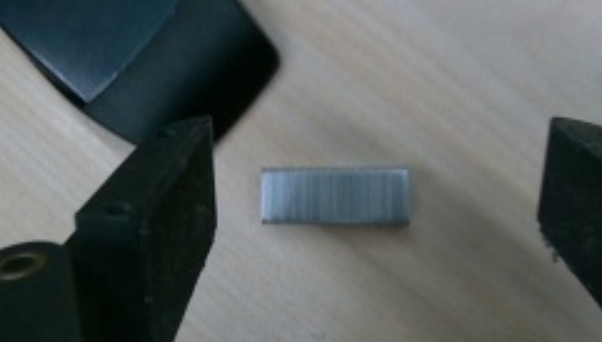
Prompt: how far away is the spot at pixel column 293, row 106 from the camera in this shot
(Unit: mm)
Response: Approximately 137 mm.

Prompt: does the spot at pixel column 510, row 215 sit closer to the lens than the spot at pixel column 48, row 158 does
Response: yes

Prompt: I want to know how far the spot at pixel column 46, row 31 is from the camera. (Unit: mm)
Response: Looks like 137 mm.

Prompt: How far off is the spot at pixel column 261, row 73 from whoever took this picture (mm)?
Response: 135 mm, roughly.

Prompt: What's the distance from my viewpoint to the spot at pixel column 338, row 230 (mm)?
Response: 135 mm.

